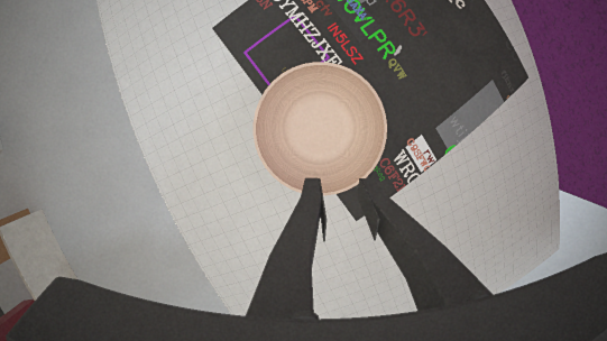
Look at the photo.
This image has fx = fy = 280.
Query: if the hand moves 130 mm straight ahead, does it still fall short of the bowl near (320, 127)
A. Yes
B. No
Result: A
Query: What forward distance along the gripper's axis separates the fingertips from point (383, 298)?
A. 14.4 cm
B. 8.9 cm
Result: A
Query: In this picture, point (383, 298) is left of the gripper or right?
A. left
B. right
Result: B
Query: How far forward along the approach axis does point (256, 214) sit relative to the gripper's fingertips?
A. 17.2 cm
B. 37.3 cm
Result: A
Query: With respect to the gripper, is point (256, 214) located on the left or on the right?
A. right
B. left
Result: B
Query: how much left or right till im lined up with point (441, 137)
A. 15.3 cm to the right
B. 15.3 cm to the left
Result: A
